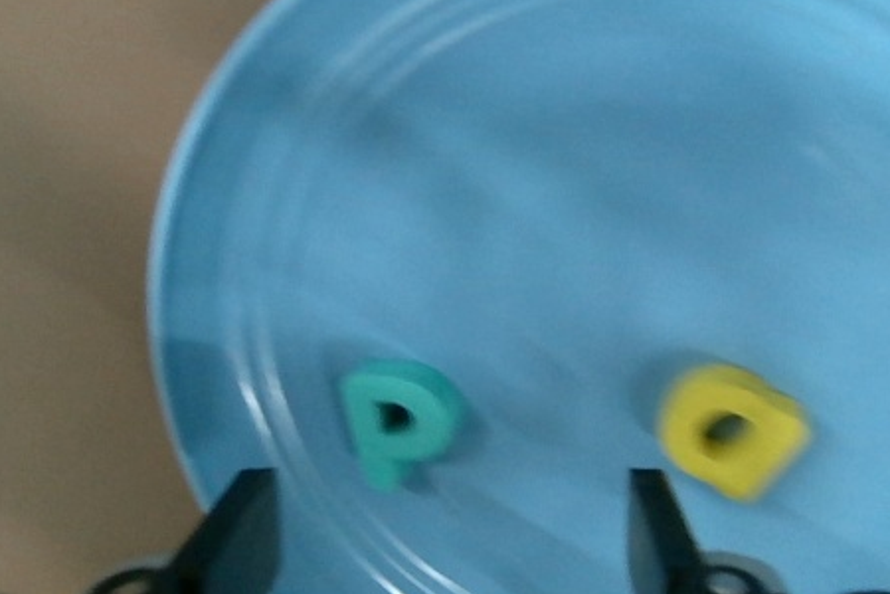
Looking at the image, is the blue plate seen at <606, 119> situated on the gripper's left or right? I'm going with right.
